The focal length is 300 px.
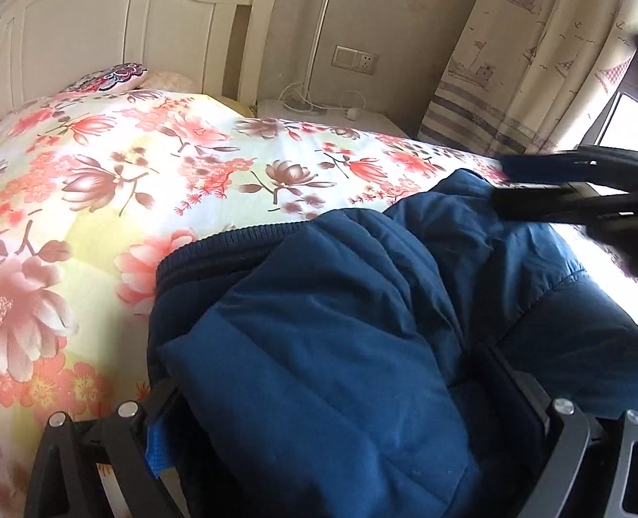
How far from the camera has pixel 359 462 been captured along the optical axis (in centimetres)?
5.9

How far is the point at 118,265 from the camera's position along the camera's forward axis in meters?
0.156

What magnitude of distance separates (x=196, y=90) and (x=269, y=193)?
2.889 feet

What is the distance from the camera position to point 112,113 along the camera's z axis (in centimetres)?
23.8

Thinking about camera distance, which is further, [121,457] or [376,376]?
[376,376]

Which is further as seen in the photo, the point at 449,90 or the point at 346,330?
the point at 449,90

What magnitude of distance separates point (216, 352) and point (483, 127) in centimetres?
103.1

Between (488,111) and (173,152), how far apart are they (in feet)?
3.096

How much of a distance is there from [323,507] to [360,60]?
1211 mm

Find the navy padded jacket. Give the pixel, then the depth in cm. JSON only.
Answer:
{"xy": [355, 332], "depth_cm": 8.6}

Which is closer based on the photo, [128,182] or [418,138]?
[128,182]

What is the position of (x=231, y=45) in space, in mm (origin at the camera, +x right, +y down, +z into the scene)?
(-313, -718, 789)

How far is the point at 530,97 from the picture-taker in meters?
0.583

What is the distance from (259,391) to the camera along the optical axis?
2.72 inches

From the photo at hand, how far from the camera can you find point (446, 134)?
2.871 ft

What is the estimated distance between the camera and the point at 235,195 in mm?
251

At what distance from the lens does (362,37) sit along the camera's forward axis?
2.869ft

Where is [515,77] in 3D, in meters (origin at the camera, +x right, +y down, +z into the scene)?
(0.587, -0.568, 0.642)

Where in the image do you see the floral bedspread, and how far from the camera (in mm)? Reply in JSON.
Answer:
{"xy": [104, 197], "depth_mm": 175}
